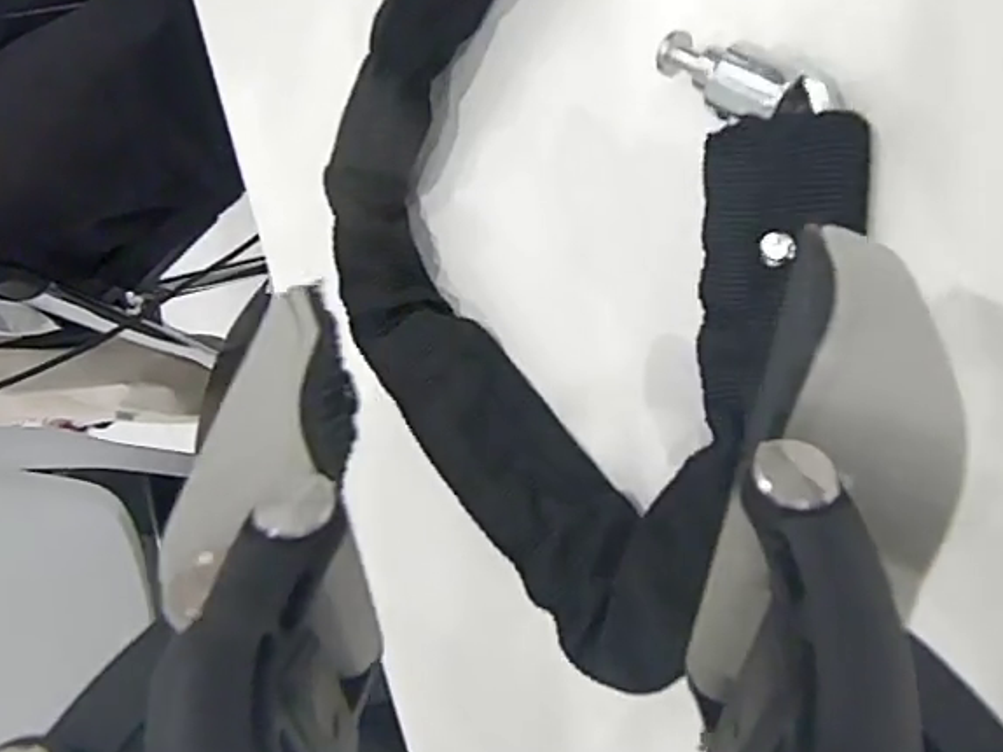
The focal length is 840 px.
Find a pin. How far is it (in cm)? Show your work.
Location: (727, 83)
Opposite edges: (655, 64), (836, 109)
Apparent size = sqrt((836 - 655)^2 + (109 - 64)^2) = 187 px
Physical size ≈ 4.3 cm
Distance = focal length * physical size / apparent size = 840 * 4.3 / 187 = 19.3 cm
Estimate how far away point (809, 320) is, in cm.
9.4
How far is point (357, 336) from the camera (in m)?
0.249
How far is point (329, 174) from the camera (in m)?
0.262
